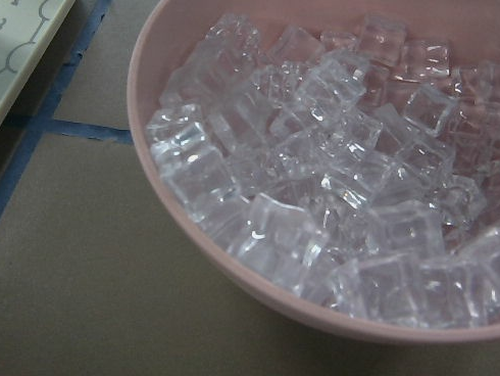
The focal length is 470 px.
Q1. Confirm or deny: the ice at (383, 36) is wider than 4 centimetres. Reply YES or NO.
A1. NO

